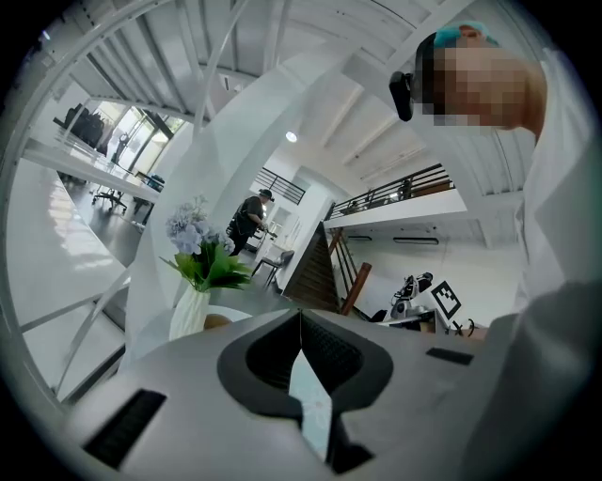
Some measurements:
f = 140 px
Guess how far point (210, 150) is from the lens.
Around 39.1 cm.
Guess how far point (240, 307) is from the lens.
Around 169.8 cm.
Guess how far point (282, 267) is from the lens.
Around 287.7 cm.
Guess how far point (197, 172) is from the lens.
Around 38.5 cm.
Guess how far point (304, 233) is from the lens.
Around 283.0 cm.
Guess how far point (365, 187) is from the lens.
Around 610.9 cm.
